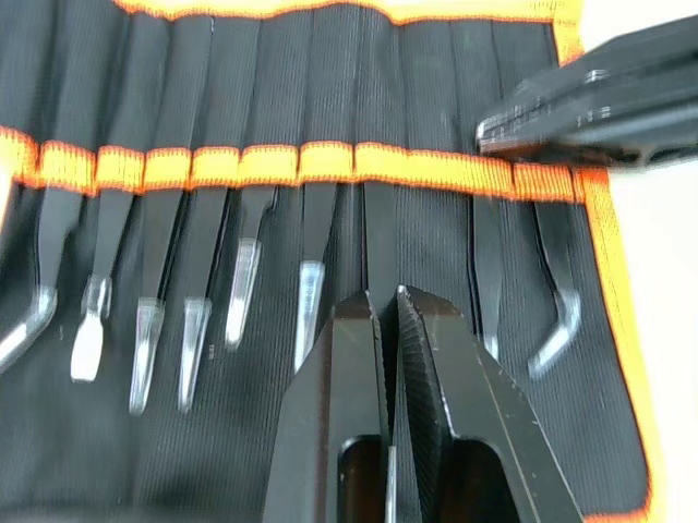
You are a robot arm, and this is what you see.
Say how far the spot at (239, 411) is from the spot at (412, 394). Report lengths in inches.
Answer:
approx. 1.7 in
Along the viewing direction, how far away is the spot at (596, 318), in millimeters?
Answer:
approx. 113 mm
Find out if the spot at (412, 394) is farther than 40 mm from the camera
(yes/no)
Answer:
yes
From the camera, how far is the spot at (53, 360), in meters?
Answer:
approx. 0.105 m
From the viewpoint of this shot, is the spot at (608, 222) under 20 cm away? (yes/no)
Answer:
yes
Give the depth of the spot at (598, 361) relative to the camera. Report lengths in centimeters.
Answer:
approx. 10.4 cm
